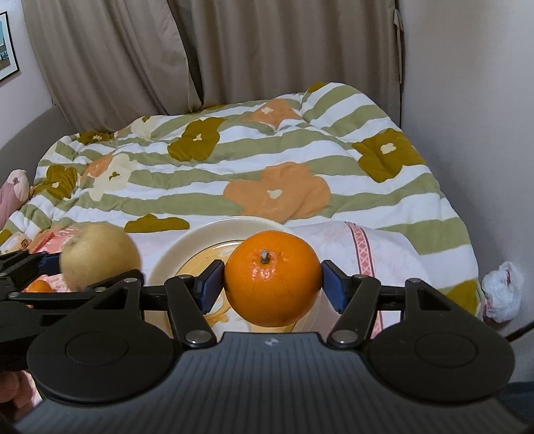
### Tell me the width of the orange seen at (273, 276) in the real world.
5.0 cm

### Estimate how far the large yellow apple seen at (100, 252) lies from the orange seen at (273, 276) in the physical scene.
12.3 cm

